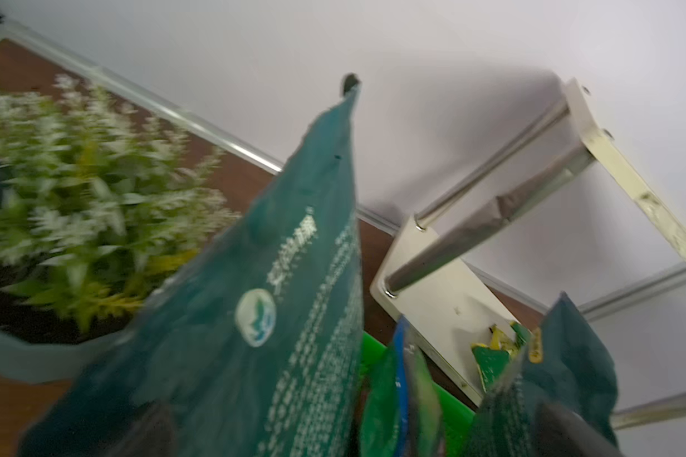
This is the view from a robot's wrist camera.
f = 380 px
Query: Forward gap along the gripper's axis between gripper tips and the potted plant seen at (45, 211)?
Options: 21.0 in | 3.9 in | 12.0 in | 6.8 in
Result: 3.9 in
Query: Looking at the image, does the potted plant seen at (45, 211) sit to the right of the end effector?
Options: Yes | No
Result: No
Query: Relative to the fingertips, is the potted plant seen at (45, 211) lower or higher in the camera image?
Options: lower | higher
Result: higher
